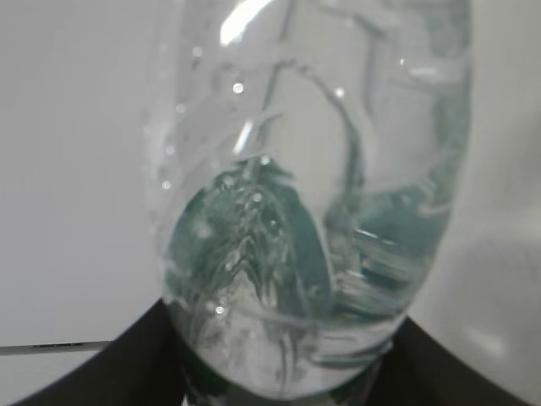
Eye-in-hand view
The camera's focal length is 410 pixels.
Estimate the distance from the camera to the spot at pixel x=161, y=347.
0.083 m
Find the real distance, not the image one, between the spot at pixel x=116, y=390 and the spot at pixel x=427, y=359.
0.056 m
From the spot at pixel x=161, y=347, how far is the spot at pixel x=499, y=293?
0.149 m
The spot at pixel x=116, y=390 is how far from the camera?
0.067 m
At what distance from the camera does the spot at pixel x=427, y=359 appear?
0.079 m
